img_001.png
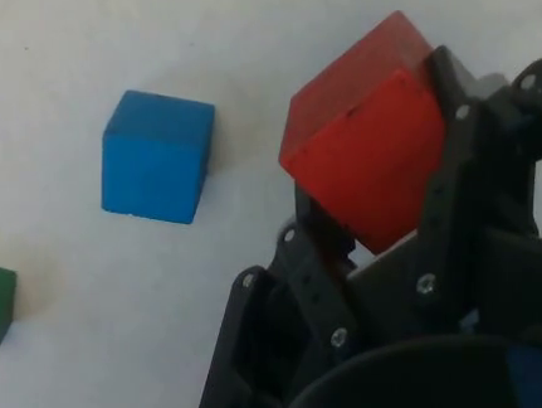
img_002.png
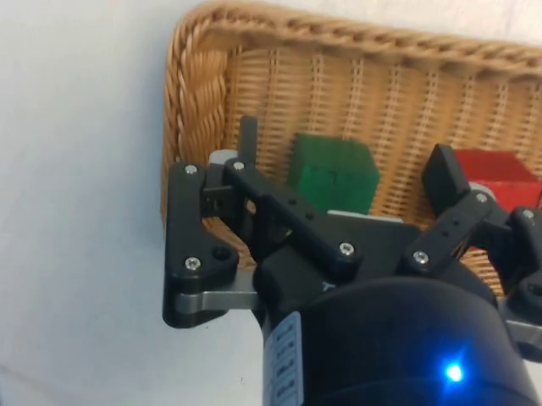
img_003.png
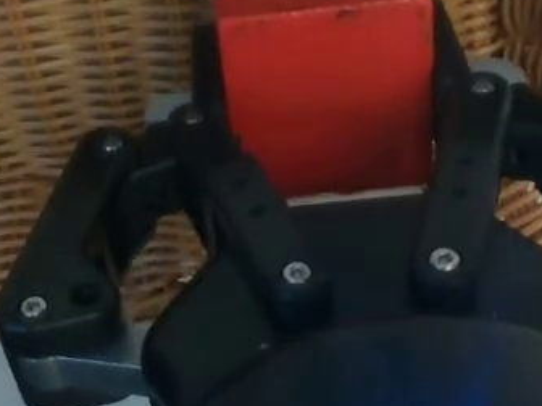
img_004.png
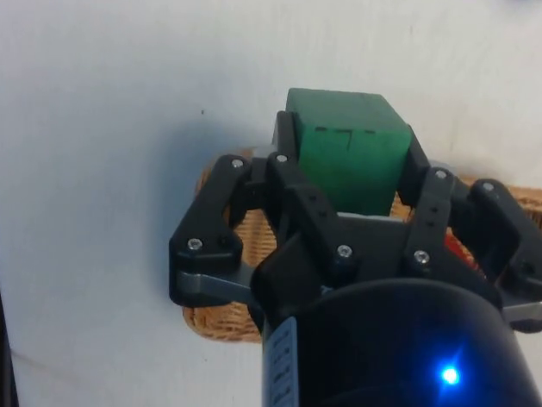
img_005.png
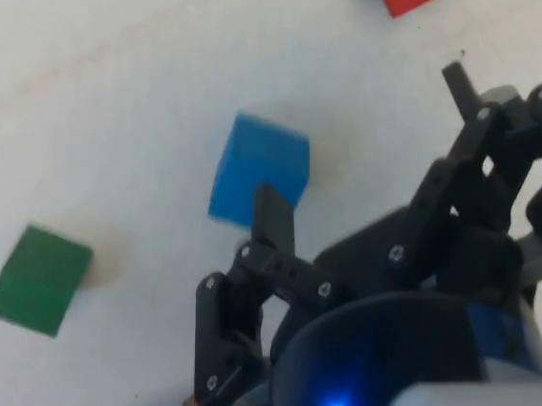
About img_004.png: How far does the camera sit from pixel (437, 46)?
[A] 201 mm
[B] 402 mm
B
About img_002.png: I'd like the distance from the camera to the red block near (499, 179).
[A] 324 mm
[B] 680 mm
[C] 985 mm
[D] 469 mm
A
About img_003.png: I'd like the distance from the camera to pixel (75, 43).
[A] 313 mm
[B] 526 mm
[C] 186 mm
A
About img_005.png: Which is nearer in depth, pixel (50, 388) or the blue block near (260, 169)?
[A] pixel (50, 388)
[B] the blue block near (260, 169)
B
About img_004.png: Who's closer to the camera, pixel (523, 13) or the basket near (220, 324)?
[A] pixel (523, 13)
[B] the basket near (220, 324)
A
